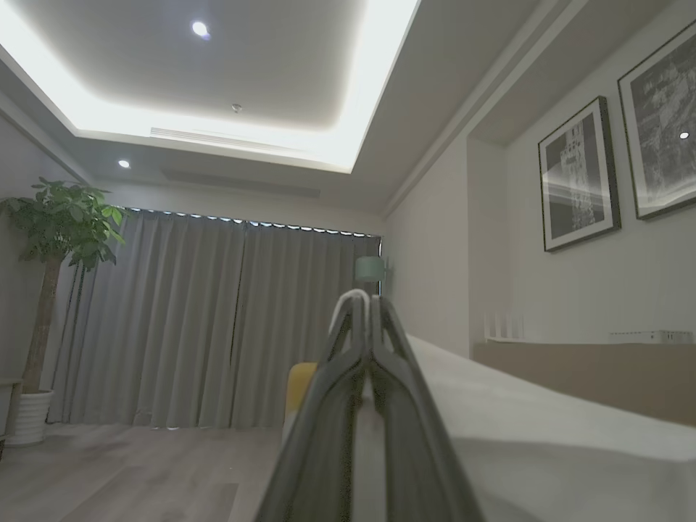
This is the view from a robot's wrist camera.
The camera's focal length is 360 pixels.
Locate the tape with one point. Can't see any tape.
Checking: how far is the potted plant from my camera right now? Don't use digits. Two hundred sixty-five centimetres.
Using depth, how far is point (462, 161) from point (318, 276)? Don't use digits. Two hundred ten centimetres.
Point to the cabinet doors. Not in frame.
